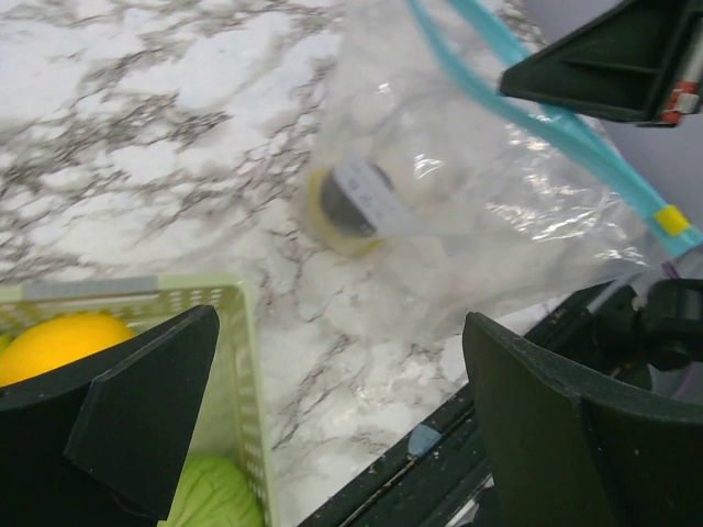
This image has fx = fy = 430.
Q1. Estimate depth: pixel x=310, y=27.
A1. Approx. 0.527 metres.

Q2. If I'm looking through this camera, how far away is pixel x=24, y=121?
A2. Approx. 0.378 metres.

Q3. camera to pixel x=491, y=32 distance pls
A3. Approx. 0.260 metres.

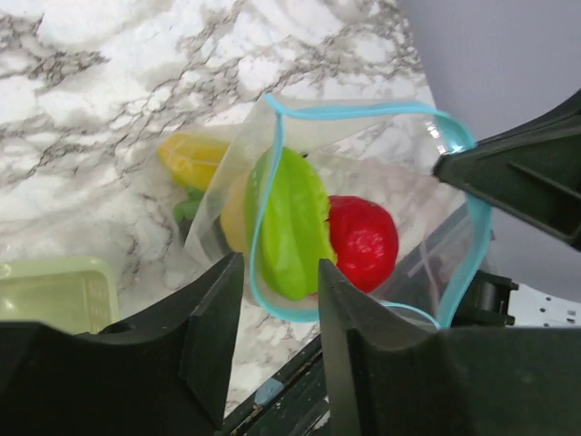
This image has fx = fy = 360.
Q4. Estimate depth: pixel x=262, y=381.
A4. Approx. 0.404 metres.

Q5. If I'm looking through this camera, how far away is pixel x=405, y=198?
A5. Approx. 0.600 metres.

Q6. camera to pixel x=359, y=101 distance pls
A6. Approx. 0.554 metres.

